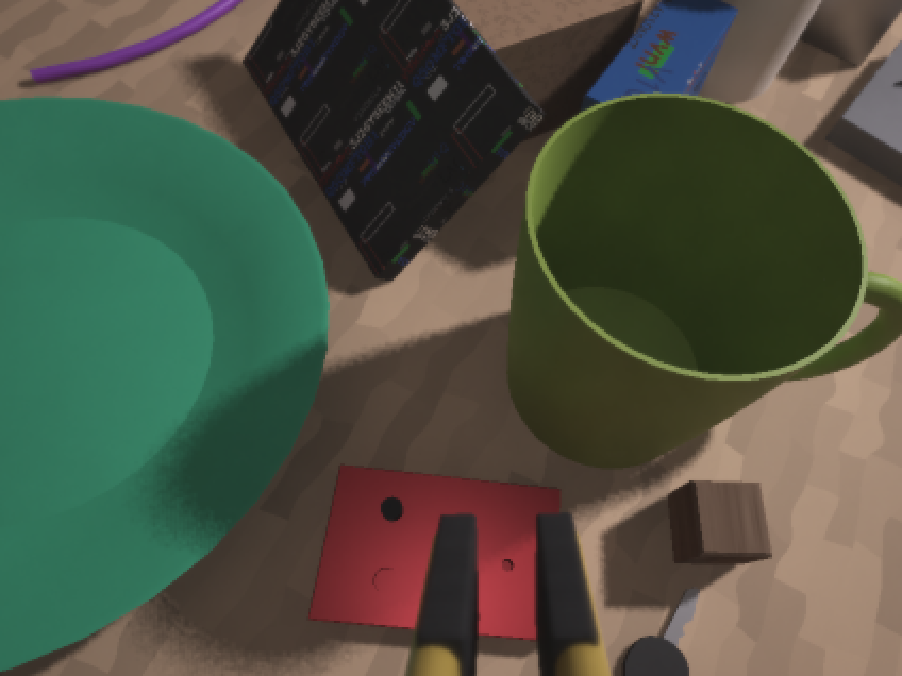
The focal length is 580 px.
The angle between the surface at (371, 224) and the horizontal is 43 degrees.
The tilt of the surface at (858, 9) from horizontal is 90 degrees.
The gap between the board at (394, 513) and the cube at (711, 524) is 46 millimetres.
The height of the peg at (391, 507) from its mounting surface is 6 millimetres.
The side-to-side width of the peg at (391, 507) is 8 millimetres.
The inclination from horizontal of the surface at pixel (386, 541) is 0 degrees.
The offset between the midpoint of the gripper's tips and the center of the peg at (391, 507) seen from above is 45 millimetres.
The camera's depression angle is 63 degrees.
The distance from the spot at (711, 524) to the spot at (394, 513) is 116 millimetres.
